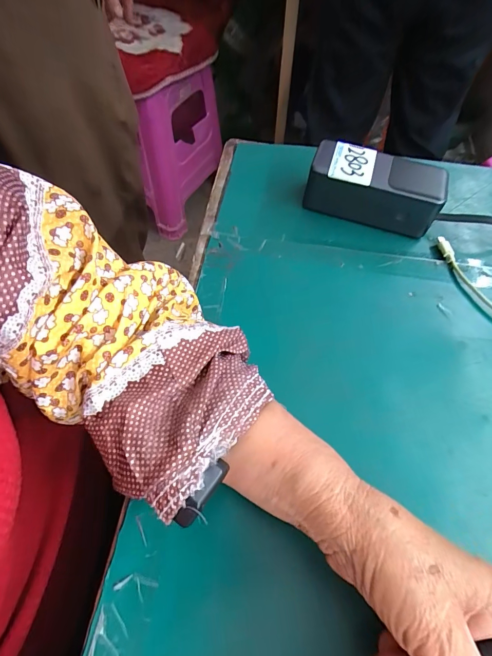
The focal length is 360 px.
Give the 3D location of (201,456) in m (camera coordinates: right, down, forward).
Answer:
(-0.023, 0.064, 0.182)

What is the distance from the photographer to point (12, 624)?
0.230 m

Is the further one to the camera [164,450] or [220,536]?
[220,536]

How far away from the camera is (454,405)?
0.935ft

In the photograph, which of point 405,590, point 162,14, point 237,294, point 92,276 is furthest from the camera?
point 162,14

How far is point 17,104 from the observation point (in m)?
0.403

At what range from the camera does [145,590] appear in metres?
0.214

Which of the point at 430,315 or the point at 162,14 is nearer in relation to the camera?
the point at 430,315

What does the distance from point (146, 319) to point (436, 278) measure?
0.276 meters

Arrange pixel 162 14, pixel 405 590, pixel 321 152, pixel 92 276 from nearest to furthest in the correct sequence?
pixel 405 590 → pixel 92 276 → pixel 321 152 → pixel 162 14

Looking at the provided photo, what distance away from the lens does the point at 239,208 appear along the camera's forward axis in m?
0.380

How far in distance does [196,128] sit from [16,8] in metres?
0.796

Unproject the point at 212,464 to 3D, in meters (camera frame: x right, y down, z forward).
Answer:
(-0.017, 0.069, 0.183)

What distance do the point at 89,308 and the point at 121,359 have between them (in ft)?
0.108

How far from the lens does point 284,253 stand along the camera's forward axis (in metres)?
0.352

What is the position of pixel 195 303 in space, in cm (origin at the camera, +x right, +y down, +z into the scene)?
(-3.8, -1.9, 27.4)

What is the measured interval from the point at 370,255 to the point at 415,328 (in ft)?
0.284

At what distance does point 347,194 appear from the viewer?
0.351 metres

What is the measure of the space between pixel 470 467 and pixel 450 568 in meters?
0.119

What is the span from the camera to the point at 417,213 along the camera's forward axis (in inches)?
13.65

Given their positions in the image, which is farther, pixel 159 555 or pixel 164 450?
pixel 159 555

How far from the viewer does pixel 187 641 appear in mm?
206

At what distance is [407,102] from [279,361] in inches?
34.32
